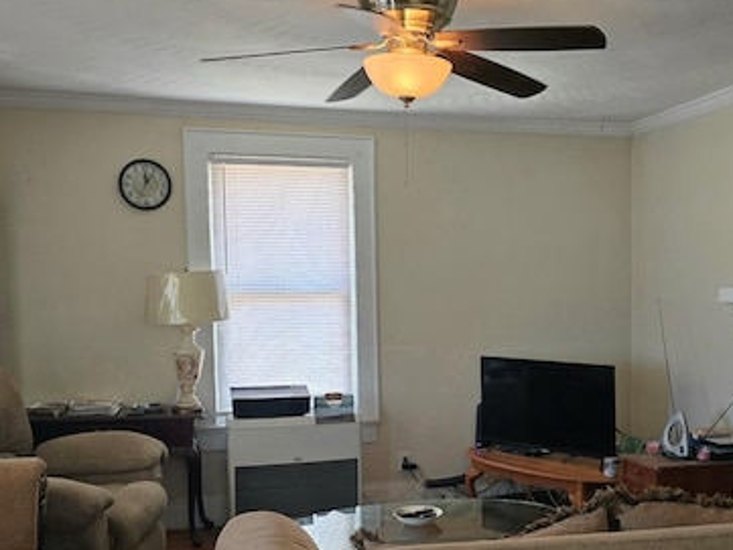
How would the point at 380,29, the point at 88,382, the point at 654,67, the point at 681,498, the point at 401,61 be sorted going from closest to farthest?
the point at 681,498
the point at 401,61
the point at 380,29
the point at 654,67
the point at 88,382

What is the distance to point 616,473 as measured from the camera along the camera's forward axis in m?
4.19

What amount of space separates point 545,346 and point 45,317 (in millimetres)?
2871

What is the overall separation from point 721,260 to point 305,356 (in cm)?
238

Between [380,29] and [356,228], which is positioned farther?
[356,228]

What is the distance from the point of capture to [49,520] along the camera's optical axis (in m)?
3.20

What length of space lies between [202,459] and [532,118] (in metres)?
2.75

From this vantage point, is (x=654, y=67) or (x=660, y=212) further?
(x=660, y=212)

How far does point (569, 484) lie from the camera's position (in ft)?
14.0

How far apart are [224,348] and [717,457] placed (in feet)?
8.88

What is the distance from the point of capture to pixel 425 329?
512 centimetres

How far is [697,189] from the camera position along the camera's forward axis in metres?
4.66

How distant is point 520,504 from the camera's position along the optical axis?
3522 mm

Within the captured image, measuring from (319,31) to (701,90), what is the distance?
2109 millimetres

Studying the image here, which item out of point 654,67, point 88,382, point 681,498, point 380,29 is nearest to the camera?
point 681,498

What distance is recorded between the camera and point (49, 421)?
14.0ft

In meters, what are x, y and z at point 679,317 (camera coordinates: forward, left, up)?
(4.84, -1.81, -0.24)

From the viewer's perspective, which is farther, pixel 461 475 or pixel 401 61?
pixel 461 475

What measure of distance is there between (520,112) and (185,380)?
2.40 m

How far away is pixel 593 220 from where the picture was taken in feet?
17.5

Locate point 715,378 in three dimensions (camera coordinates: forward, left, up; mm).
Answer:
(4442, -1877, -552)

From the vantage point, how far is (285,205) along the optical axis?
4.98m

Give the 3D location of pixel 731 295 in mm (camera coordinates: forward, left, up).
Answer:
(4046, -1776, -95)
